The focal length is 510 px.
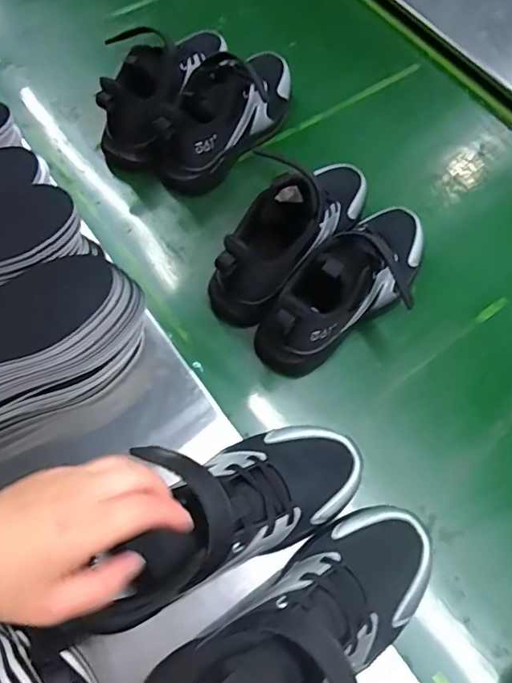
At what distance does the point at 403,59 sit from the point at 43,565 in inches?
29.79

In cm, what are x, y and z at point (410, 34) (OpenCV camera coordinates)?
(22.4, -44.6, 73.1)

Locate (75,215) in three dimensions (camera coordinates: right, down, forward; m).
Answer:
(-0.158, -0.110, 0.437)

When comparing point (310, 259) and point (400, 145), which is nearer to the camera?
point (310, 259)

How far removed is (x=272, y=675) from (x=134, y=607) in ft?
0.33

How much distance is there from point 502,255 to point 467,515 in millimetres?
301

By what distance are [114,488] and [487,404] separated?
0.40m

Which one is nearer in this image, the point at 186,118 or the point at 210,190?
the point at 186,118

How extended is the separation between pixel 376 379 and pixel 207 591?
10.49 inches

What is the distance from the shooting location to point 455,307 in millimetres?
568

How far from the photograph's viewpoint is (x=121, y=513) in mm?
273

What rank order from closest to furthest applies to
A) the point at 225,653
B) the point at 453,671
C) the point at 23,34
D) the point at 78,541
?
the point at 78,541 < the point at 225,653 < the point at 453,671 < the point at 23,34

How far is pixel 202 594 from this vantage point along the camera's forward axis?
0.47 meters

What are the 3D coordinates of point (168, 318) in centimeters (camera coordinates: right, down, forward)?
(-9.7, -2.5, 56.0)

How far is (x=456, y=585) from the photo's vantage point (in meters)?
0.46

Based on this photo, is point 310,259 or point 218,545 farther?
point 310,259

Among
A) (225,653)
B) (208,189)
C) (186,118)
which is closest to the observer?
(225,653)

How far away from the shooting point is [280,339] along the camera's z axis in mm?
486

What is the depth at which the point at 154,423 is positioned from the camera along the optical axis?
1.612 feet

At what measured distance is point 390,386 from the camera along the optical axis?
53.6 cm

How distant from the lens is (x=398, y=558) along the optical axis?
0.40 m

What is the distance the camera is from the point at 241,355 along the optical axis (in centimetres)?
54.6

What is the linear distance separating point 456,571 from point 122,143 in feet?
1.91
